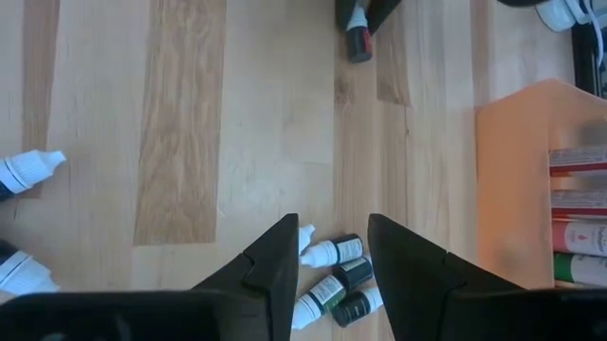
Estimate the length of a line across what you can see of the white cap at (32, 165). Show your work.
Actual size ≈ 1.5 cm
Edge pixels: (28, 151), (38, 182)
Size in the image = √((38 − 28)² + (182 − 151)²) = 33 px
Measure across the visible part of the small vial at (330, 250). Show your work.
Actual size ≈ 1.6 cm
Edge pixels: (328, 240), (334, 263)
Size in the image = √((334 − 328)² + (263 − 240)²) = 24 px
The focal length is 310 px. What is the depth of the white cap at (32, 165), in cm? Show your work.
Distance from the camera = focal length × actual size / size in the image = 310 × 1.5 / 33 = 14.1 cm
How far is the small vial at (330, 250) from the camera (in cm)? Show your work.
Distance from the camera = focal length × actual size / size in the image = 310 × 1.6 / 24 = 20.7 cm
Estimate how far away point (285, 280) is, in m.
0.07
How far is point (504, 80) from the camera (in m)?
0.35
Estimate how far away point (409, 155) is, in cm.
27.7
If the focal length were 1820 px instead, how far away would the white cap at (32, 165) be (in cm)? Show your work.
Distance from the camera = focal length × actual size / size in the image = 1820 × 1.5 / 33 = 82.7 cm
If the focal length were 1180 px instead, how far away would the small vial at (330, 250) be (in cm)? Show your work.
Distance from the camera = focal length × actual size / size in the image = 1180 × 1.6 / 24 = 78.7 cm
